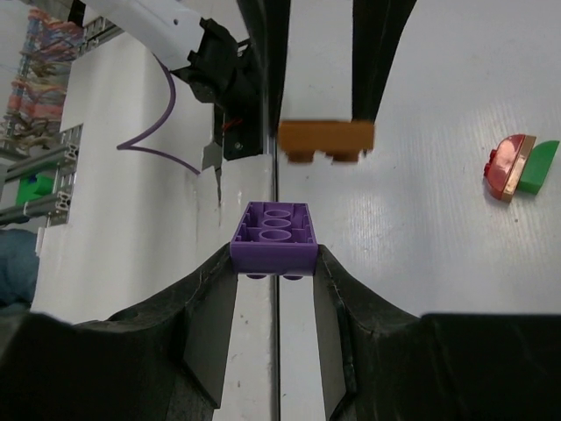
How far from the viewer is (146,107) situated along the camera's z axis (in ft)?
2.310

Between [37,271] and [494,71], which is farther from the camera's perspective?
[37,271]

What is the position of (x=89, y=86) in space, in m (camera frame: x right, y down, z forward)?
(-0.483, -0.299, 0.834)

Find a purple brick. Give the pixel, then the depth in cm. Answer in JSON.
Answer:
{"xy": [276, 230], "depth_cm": 14.5}

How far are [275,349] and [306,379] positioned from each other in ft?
0.174

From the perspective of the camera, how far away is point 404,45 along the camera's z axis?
1.515ft

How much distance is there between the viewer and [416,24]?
1.511ft

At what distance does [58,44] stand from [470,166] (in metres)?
2.403

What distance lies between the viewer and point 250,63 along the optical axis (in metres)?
0.569

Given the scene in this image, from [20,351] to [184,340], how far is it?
4.1 centimetres

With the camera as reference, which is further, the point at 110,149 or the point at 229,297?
the point at 110,149

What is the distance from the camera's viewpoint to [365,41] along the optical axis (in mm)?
127

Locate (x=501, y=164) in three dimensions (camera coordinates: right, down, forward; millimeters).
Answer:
(216, -45, 344)

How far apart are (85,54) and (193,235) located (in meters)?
0.657

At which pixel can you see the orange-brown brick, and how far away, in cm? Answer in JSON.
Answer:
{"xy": [324, 139], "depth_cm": 11.3}

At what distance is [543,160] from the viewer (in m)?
0.329

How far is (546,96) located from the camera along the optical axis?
0.368 meters

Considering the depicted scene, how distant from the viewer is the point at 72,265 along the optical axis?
27.36 inches

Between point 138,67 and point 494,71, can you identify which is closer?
point 494,71
